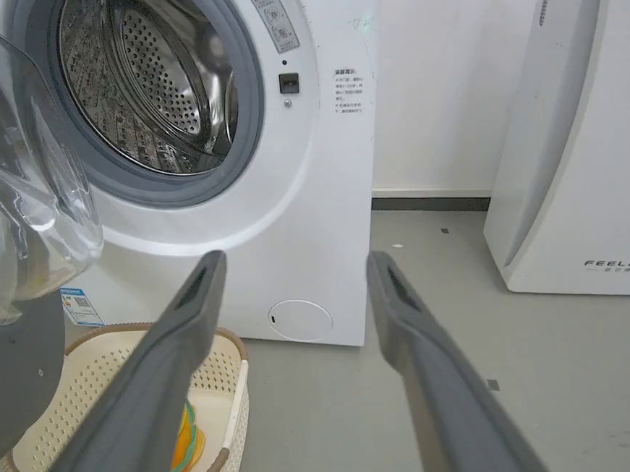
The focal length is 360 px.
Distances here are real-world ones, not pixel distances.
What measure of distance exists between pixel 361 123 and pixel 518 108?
45.2 centimetres

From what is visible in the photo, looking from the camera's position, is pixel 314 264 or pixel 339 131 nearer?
pixel 339 131

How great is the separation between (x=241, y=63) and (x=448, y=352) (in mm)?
401

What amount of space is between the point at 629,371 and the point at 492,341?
21.2 cm

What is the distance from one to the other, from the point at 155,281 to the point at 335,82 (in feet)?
1.441

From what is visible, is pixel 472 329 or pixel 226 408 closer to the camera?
pixel 226 408

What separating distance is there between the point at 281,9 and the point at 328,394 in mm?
560

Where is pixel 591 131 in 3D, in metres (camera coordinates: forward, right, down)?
(0.536, 0.399, -0.151)

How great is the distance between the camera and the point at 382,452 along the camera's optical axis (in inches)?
20.72

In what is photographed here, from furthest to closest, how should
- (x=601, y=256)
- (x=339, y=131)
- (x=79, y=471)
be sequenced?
(x=601, y=256) → (x=339, y=131) → (x=79, y=471)

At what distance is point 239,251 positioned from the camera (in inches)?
21.19

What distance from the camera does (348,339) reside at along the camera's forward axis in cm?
63.7

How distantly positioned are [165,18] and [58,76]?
0.302 m

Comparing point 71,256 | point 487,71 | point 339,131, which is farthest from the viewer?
point 487,71

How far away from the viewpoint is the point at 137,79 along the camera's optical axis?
0.709 m

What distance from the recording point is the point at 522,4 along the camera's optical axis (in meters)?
0.731

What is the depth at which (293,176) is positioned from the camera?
473 millimetres

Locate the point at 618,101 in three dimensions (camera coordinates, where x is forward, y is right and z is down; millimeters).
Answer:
(506, 416, -185)

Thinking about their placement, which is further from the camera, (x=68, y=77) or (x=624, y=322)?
(x=624, y=322)

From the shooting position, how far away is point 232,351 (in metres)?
0.526

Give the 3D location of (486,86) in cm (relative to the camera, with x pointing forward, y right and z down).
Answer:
(82.8, 38.3, -33.7)

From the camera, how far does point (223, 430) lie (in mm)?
541

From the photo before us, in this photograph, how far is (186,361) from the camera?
0.078 metres
